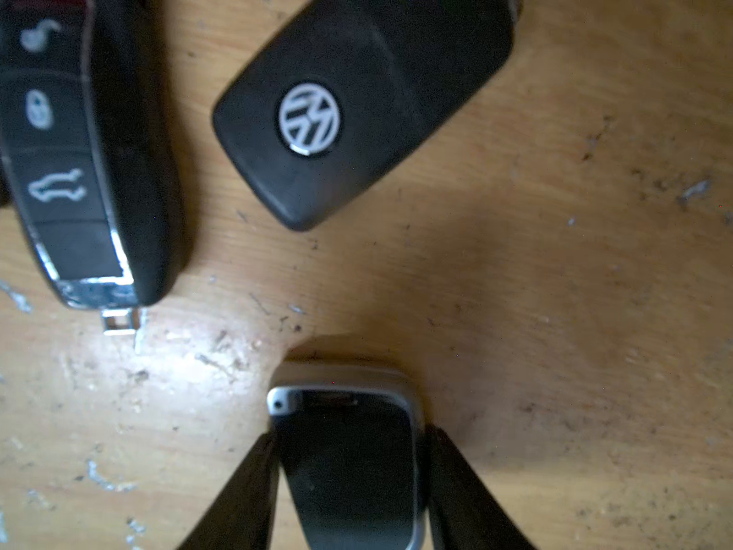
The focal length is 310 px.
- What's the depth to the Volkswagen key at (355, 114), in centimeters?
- 6.2cm.
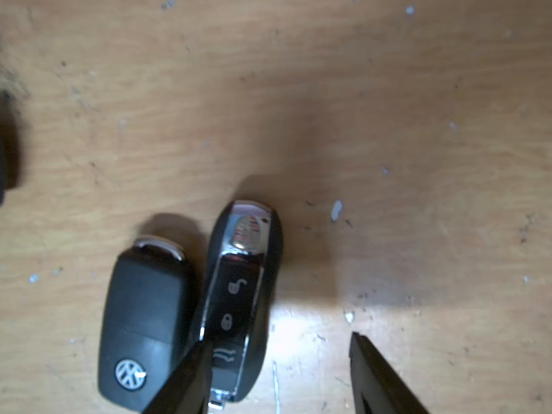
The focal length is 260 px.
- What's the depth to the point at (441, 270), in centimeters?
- 10.9cm.
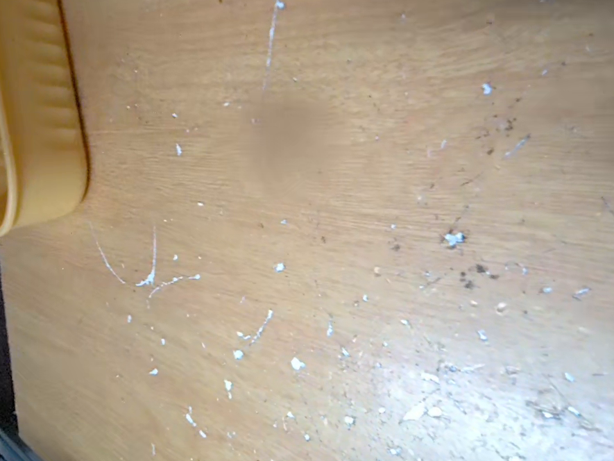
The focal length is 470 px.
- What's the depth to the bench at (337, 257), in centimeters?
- 23.8cm.
